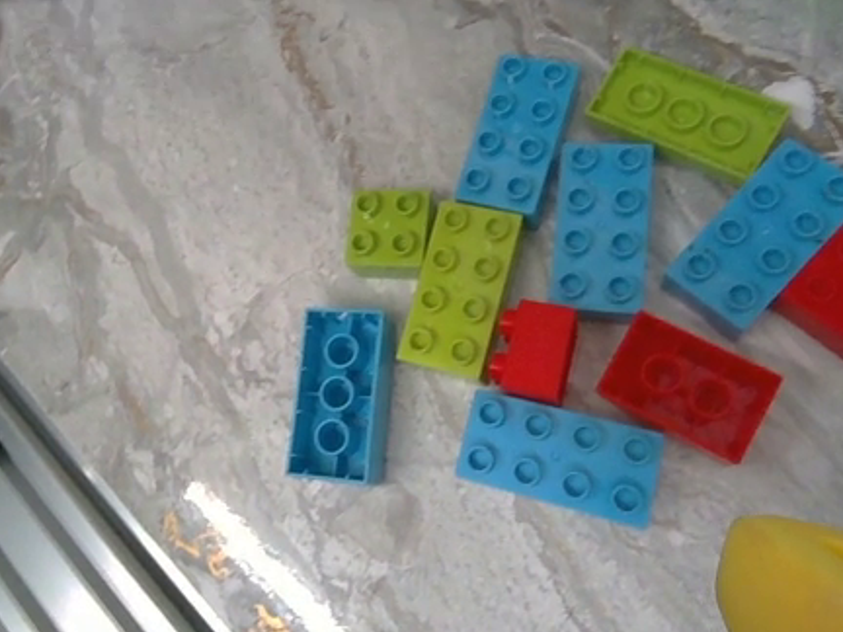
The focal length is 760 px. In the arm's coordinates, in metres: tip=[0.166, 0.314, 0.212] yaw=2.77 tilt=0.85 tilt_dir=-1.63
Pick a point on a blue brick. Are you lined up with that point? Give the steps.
Blue brick: pixel (340, 393)
Spot straight below the gripper: (525, 554)
Offset right in the image: about -0.062 m
Offset up in the image: about 0.059 m
Image right, in the arm's axes = (cos(yaw), sin(yaw)) = (cos(2.77), sin(2.77)) = (-0.932, 0.363)
Image up, in the arm's axes = (-sin(yaw), cos(yaw)) = (-0.363, -0.932)
Move = offset right * image right + offset up * image up = -0.062 * (-0.932, 0.363) + 0.059 * (-0.363, -0.932) = (0.036, -0.077) m
Target = tip + move = (0.166, 0.314) + (0.036, -0.077) = (0.202, 0.237) m
Distance to move = sqrt(0.036^2 + (-0.077)^2) = 0.085 m
Lined up (within 0.02 m)? 0.085 >= 0.02, so no
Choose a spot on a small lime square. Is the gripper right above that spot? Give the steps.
Small lime square: pixel (389, 227)
Spot straight below the gripper: (525, 554)
Offset right in the image: about -0.039 m
Offset up in the image: about 0.121 m
Image right, in the arm's axes = (cos(yaw), sin(yaw)) = (cos(2.77), sin(2.77)) = (-0.932, 0.363)
Image up, in the arm's axes = (-sin(yaw), cos(yaw)) = (-0.363, -0.932)
Move = offset right * image right + offset up * image up = -0.039 * (-0.932, 0.363) + 0.121 * (-0.363, -0.932) = (-0.008, -0.127) m
Target = tip + move = (0.166, 0.314) + (-0.008, -0.127) = (0.158, 0.187) m
Distance to move = sqrt((-0.008)^2 + (-0.127)^2) = 0.127 m
Lined up (within 0.02 m)? 0.127 >= 0.02, so no
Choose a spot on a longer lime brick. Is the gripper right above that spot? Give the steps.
Longer lime brick: pixel (471, 287)
Spot straight below the gripper: (525, 554)
Offset right in the image: about -0.008 m
Offset up in the image: about 0.092 m
Image right, in the arm's axes = (cos(yaw), sin(yaw)) = (cos(2.77), sin(2.77)) = (-0.932, 0.363)
Image up, in the arm's axes = (-sin(yaw), cos(yaw)) = (-0.363, -0.932)
Move = offset right * image right + offset up * image up = -0.008 * (-0.932, 0.363) + 0.092 * (-0.363, -0.932) = (-0.026, -0.089) m
Target = tip + move = (0.166, 0.314) + (-0.026, -0.089) = (0.140, 0.225) m
Distance to move = sqrt((-0.026)^2 + (-0.089)^2) = 0.093 m
Lined up (within 0.02 m)? 0.093 >= 0.02, so no
